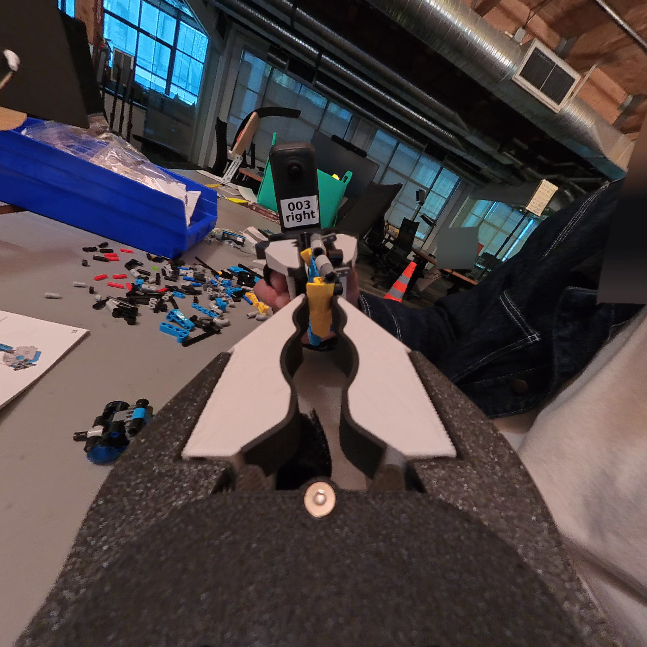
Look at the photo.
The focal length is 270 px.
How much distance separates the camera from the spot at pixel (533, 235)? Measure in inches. 14.1 in
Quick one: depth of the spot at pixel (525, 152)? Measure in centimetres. 456.6 cm
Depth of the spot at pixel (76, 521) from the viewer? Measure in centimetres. 14.8 cm
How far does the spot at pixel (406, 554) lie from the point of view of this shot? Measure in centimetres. 4.5 cm
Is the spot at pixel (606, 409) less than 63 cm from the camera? yep
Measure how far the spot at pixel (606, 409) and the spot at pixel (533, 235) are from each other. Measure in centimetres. 22.1 cm
